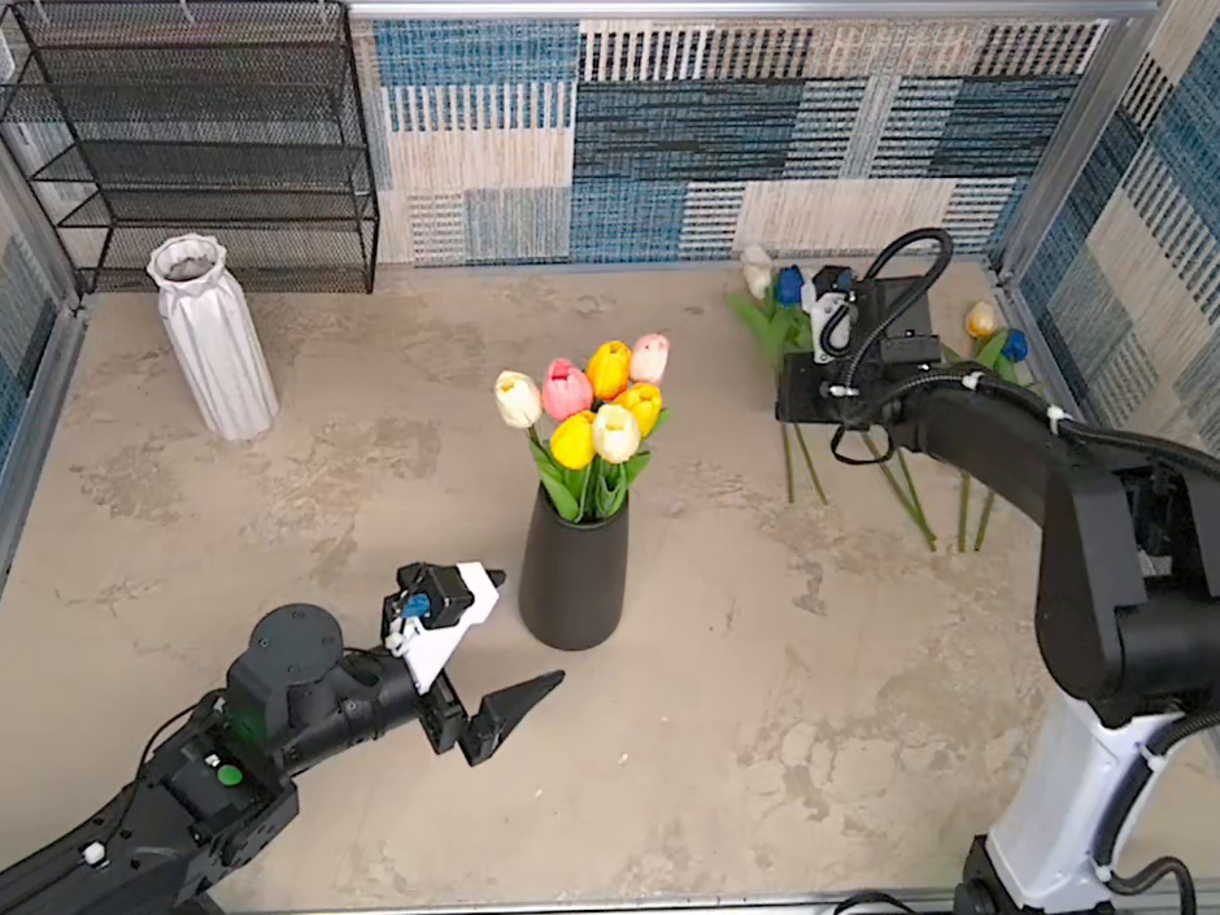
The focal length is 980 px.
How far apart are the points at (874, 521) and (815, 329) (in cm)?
23.1
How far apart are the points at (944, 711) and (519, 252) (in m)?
0.70
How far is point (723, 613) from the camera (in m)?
0.95
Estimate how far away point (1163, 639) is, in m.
0.52
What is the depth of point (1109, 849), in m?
0.60
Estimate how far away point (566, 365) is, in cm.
71.2
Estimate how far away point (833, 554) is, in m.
0.99
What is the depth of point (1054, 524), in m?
0.56
